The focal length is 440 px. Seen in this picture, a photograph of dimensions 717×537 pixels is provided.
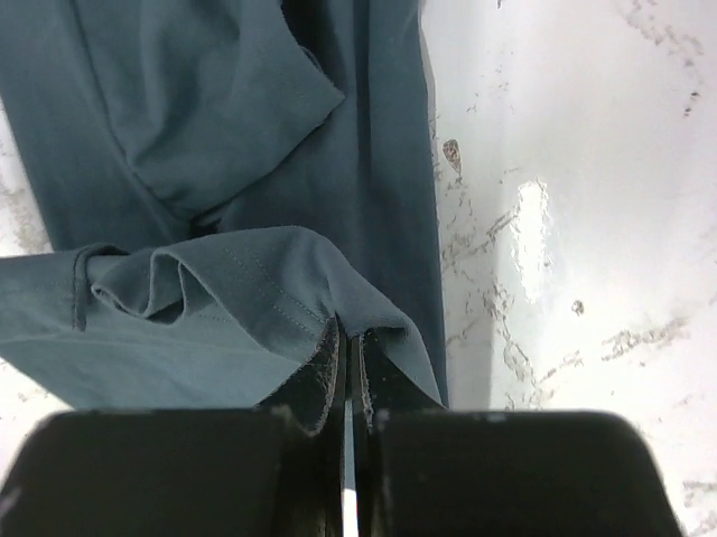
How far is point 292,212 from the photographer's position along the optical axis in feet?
0.700

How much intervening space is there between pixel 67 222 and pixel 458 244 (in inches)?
8.65

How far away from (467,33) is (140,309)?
16.8cm

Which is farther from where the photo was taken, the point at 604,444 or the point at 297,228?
the point at 297,228

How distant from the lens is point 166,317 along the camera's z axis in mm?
161

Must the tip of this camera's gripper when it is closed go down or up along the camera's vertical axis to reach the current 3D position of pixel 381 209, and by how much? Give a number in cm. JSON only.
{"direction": "up", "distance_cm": 4.9}

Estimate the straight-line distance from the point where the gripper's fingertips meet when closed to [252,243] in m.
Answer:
0.046

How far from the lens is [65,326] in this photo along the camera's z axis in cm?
17.7

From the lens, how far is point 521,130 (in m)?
0.188

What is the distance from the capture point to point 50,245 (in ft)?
0.900

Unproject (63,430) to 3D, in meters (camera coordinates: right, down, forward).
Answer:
(-0.023, 0.012, 0.033)

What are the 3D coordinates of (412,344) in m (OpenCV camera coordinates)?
(0.020, 0.026, 0.154)

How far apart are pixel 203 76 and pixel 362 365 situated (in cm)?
15.9

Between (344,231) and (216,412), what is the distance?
17.5 cm

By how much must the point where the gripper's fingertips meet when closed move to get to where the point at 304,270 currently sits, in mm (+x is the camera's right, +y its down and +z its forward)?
(-16, -21, 5)

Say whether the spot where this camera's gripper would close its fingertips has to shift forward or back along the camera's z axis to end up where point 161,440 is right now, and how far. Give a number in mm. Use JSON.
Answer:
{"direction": "back", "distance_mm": 116}

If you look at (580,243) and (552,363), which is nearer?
(580,243)

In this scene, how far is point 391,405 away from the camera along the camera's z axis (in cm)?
7.9

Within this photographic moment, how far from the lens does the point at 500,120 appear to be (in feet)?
0.620

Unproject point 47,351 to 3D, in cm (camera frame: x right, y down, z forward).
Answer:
(-15.2, 4.1, 21.3)

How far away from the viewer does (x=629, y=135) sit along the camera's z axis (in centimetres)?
17.9

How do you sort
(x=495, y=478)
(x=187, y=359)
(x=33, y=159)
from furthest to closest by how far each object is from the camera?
(x=33, y=159), (x=187, y=359), (x=495, y=478)

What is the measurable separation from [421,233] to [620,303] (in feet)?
0.322

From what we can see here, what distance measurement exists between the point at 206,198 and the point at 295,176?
47 millimetres

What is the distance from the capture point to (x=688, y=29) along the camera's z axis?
0.163m

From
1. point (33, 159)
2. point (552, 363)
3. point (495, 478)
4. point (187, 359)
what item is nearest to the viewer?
point (495, 478)

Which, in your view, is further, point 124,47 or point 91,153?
point 91,153
